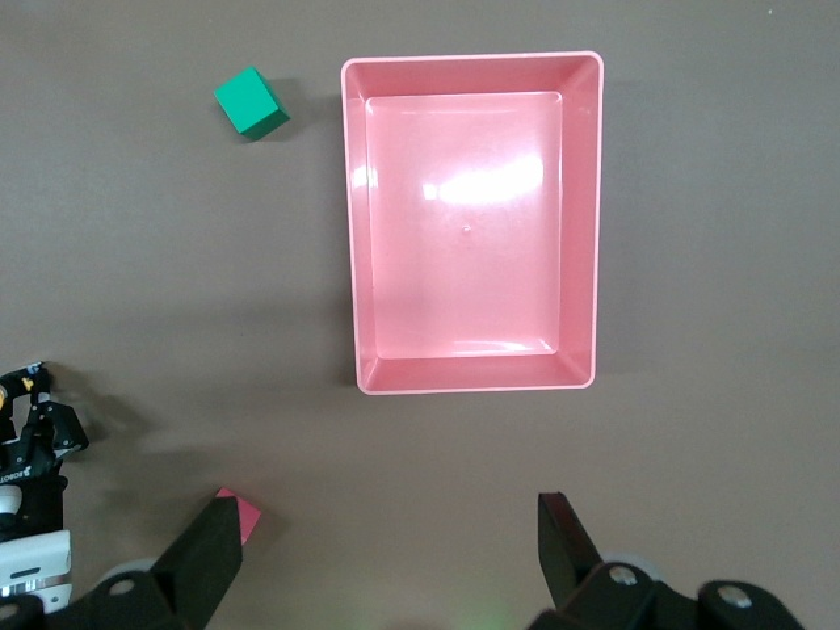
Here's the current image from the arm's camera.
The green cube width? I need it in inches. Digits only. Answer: 2.1
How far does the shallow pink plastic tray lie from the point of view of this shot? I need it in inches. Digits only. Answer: 22.3
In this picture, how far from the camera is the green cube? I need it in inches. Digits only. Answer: 20.1
